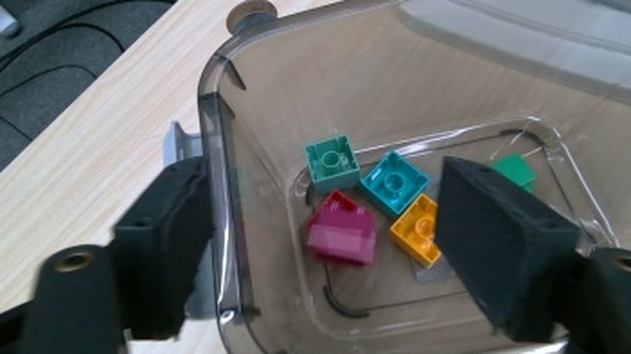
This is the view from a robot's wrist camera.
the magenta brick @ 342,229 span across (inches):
1.8
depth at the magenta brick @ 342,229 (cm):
25.0
